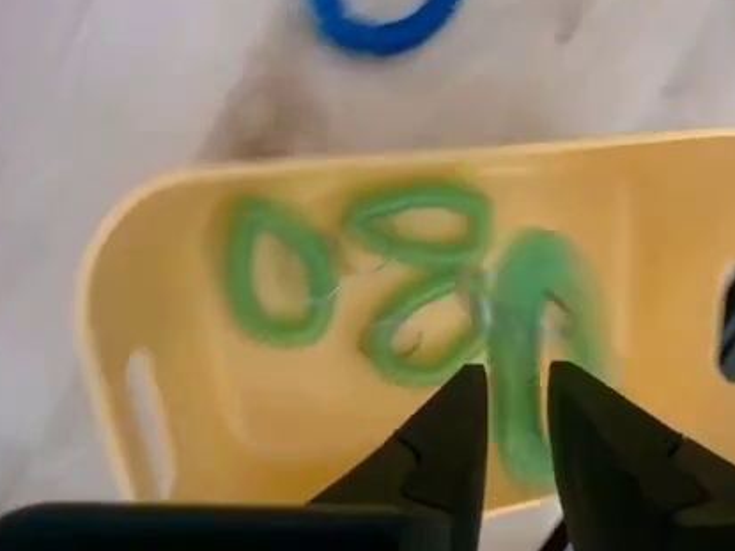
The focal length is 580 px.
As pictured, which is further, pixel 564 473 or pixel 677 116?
pixel 677 116

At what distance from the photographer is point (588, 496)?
0.072 m

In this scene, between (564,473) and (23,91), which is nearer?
(564,473)

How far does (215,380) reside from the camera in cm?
22.9

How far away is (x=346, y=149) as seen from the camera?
0.216 metres

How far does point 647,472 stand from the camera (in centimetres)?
5.9

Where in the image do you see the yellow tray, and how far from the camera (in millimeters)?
(652,192), 217 millimeters

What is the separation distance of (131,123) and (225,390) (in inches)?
4.04

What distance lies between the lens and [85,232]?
0.213 metres

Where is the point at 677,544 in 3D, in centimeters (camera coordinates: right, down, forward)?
(2.8, 2.5, 4.8)

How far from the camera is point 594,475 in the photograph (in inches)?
2.75

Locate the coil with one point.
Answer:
[521,387]

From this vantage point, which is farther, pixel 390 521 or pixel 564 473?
pixel 564 473

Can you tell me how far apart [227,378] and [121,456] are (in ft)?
0.263

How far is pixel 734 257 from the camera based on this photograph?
18.4 cm

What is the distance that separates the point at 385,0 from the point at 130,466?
166mm

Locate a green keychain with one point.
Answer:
[530, 316]

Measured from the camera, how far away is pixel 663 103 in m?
0.228

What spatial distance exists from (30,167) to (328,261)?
101 millimetres

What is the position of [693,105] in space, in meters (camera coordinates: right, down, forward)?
(0.139, -0.073, 0.230)
